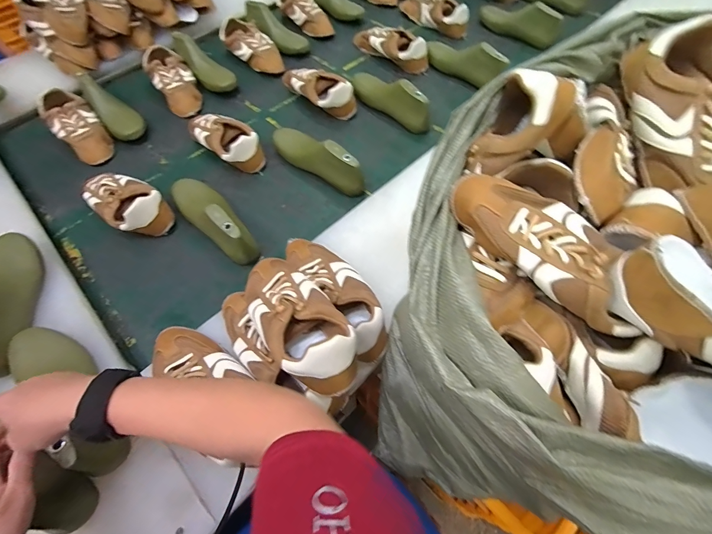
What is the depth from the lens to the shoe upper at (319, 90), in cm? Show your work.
Edges: (286, 71), (355, 113)
True span across the view: about 21.5 cm
Apparent span = sqrt((355 - 286)^2 + (113 - 71)^2) = 81 px
Focal length: about 340 px
Depth = focal length * true span / apparent span = 340 * 21.5 / 81 = 90.2 cm
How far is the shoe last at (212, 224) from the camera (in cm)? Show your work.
Edges: (176, 181), (256, 261)
True span across the view: about 22.3 cm
Apparent span = sqrt((256 - 176)^2 + (261 - 181)^2) = 113 px
Depth = focal length * true span / apparent span = 340 * 22.3 / 113 = 67.1 cm
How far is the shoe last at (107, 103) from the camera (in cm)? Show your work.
Edges: (77, 77), (145, 132)
True span across the view: about 21.9 cm
Apparent span = sqrt((145 - 77)^2 + (132 - 77)^2) = 87 px
Depth = focal length * true span / apparent span = 340 * 21.9 / 87 = 85.6 cm
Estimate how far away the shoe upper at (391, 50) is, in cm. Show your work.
Edges: (355, 34), (428, 68)
True span across the view: about 22.9 cm
Apparent span = sqrt((428 - 355)^2 + (68 - 34)^2) = 81 px
Depth = focal length * true span / apparent span = 340 * 22.9 / 81 = 96.1 cm
